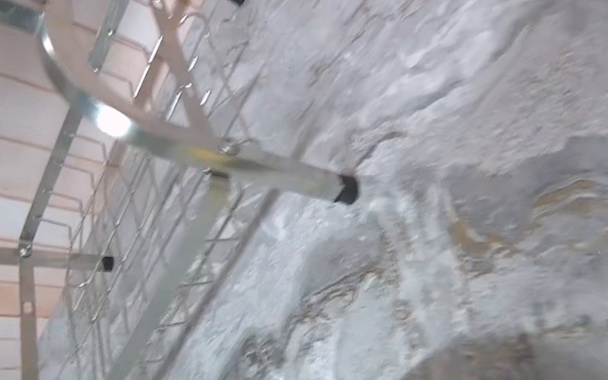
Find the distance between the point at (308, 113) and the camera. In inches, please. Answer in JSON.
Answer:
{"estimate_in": 14}
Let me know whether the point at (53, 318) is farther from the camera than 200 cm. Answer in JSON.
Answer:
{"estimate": false}
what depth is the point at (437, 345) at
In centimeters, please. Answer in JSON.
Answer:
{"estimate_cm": 23}
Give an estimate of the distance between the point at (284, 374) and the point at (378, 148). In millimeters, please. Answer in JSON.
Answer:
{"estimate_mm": 146}
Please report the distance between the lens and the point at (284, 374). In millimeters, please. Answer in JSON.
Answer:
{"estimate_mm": 324}
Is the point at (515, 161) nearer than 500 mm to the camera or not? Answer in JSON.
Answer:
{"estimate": true}
